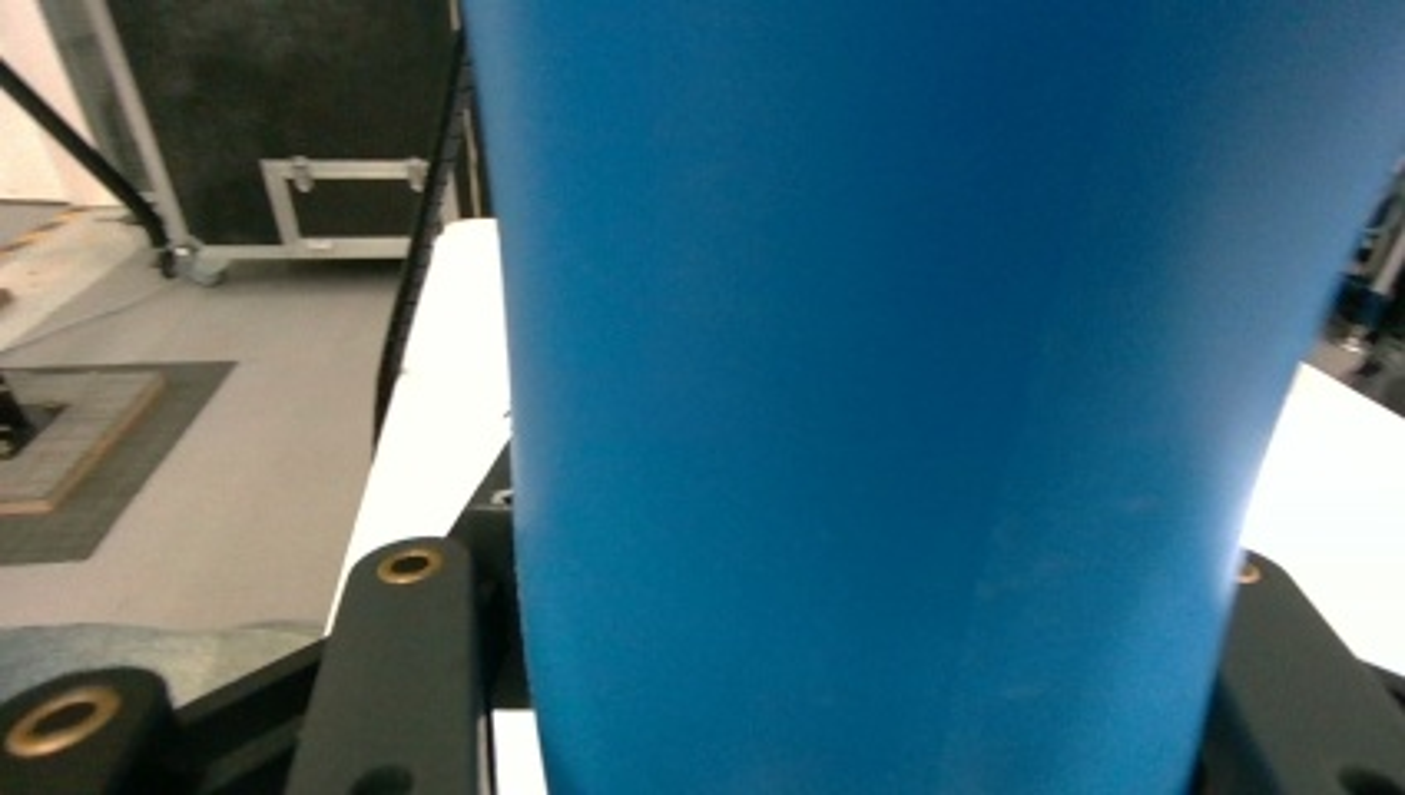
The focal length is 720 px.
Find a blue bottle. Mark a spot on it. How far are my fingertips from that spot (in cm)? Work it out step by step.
Where the fingertips would meet: at (758, 438), depth ≈ 11.2 cm
Blue bottle: at (879, 369), depth ≈ 4.5 cm
Ahead = object depth - fingertip depth = 4.5 - 11.2 = -6.7 cm
Right of the fingertips ≈ 0.2 cm
Down from the fingertips ≈ -0.8 cm
Total distance = sqrt(ahead^2 + right^2 + down^2) = sqrt((-6.7)^2 + 0.2^2 + (-0.8)^2) = 6.8 cm
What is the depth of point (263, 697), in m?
0.076
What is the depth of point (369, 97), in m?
1.678
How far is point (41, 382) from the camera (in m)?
1.470
